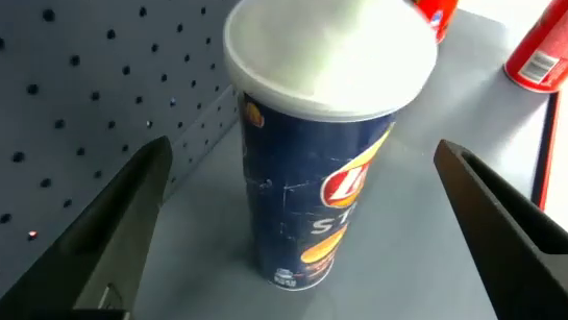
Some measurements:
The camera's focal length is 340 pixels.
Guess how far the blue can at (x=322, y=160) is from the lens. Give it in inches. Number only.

4.6

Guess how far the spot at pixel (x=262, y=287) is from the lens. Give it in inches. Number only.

10.4

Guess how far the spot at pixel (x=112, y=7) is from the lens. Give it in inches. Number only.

7.4

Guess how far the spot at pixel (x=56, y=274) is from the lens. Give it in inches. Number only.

2.8

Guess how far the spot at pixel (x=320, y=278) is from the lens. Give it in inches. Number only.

10.1

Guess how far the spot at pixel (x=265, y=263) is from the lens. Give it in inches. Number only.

8.8

